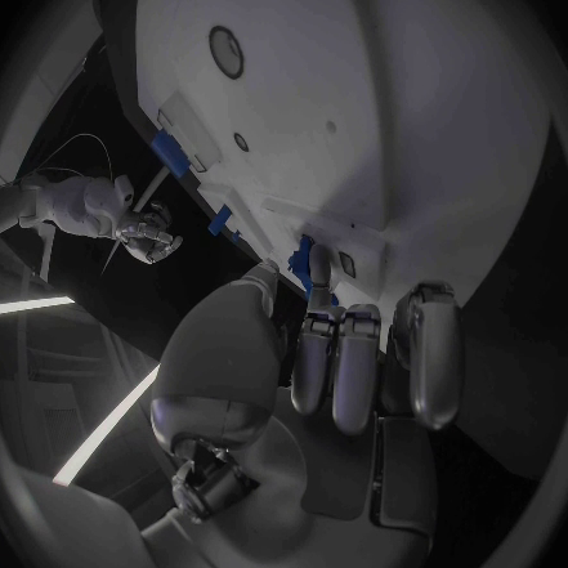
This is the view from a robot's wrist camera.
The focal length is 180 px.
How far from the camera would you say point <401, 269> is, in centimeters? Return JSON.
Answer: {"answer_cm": 9.1}
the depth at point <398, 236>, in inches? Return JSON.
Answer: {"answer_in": 3.0}
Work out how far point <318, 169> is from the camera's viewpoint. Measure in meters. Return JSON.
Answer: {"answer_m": 0.073}
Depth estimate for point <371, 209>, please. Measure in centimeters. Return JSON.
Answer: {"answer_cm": 6.7}
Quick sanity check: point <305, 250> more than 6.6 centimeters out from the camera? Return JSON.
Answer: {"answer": true}
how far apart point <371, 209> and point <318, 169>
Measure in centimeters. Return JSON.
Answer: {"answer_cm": 2.8}
